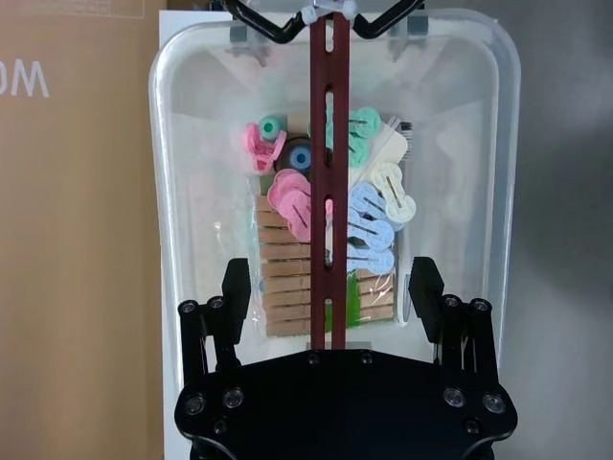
In the depth comparison of the basket at (168, 192) and the surface at (438, 388), the closer one is the surface at (438, 388).
The surface at (33, 269) lies at roughly 44 centimetres from the camera.
The estimated depth of the surface at (109, 135) from the camera is 40 centimetres.
Subtracting the depth of the surface at (471, 390) from that of the surface at (387, 222) gives 21 centimetres.
Depth comparison of the surface at (34, 133) and the surface at (497, 248): the farther is the surface at (34, 133).
